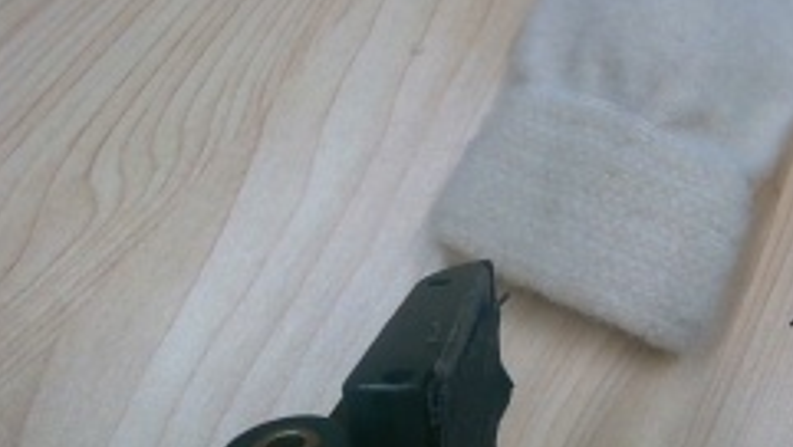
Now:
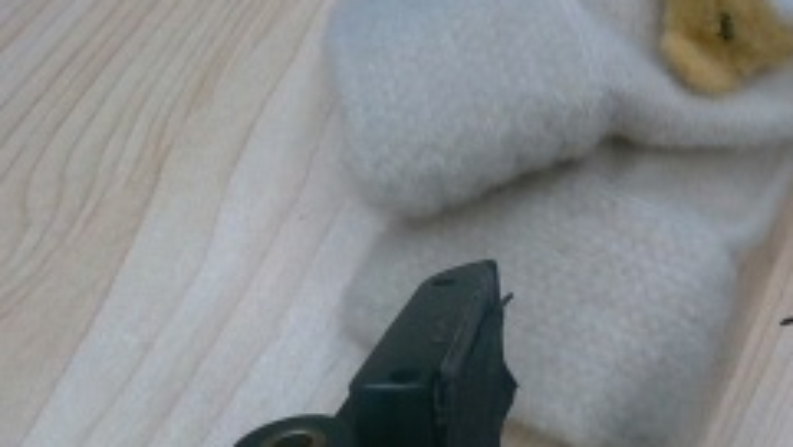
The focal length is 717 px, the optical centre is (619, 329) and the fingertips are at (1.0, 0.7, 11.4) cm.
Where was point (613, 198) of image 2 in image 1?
[650, 133]
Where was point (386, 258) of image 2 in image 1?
[466, 179]
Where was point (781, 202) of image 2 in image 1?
[785, 141]
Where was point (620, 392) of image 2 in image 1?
[663, 284]
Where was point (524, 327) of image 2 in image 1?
[583, 233]
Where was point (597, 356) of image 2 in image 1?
[643, 256]
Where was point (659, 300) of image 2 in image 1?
[692, 214]
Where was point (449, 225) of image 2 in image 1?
[515, 155]
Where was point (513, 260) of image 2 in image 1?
[571, 181]
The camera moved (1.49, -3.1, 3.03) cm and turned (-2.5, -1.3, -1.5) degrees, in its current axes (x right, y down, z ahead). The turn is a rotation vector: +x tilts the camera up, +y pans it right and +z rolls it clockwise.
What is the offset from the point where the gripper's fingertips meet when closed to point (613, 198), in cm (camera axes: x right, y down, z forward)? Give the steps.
Same point in image 1: (650, 133)
Lens distortion: small
Without the rotation = (650, 133) rotated by (2.5, 1.3, 1.5) degrees = (672, 100)
Parallax in y = 100 - 198 = -98 px
Pixels from centre = 100 - 329 = -229 px
Depth = (focal length · move down - pixels from centre · move ahead) / parallax = (717 · (-3.1) - (-229) · 3.03) / (-98) = (-2222.7 - (-693.87)) / (-98) = -1528.83 / (-98) = 15.6 cm
Right of the camera = (x - centre x) · depth / focal length = (613 - 619) · 15.6 / 717 = -0.1 cm
Down from the camera = (y - centre y) · depth / focal length = (198 - 329) · 15.6 / 717 = -2.9 cm
From the fingertips = (right, down, depth) - fingertips = (-0.1, -2.9, 15.6) - (1.0, 0.7, 11.4) = (-1.1, -3.6, 4.2) cm
If I closed now, would that point be between the fingertips? no
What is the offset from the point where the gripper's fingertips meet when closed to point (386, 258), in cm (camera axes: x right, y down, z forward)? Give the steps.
Same point in image 1: (466, 179)
Lens distortion: small
Without the rotation = (466, 179) rotated by (2.5, 1.3, 1.5) degrees = (486, 143)
Parallax in y = 143 - 258 = -115 px
Pixels from centre = 143 - 329 = -186 px
Depth = (focal length · move down - pixels from centre · move ahead) / parallax = (717 · (-3.1) - (-186) · 3.03) / (-115) = (-2222.7 - (-563.58)) / (-115) = -1659.12 / (-115) = 14.4 cm
Right of the camera = (x - centre x) · depth / focal length = (386 - 619) · 14.4 / 717 = -4.7 cm
Down from the camera = (y - centre y) · depth / focal length = (258 - 329) · 14.4 / 717 = -1.4 cm
From the fingertips = (right, down, depth) - fingertips = (-4.7, -1.4, 14.4) - (1.0, 0.7, 11.4) = (-5.7, -2.1, 3.0) cm
If I closed now, would that point be between the fingertips? no
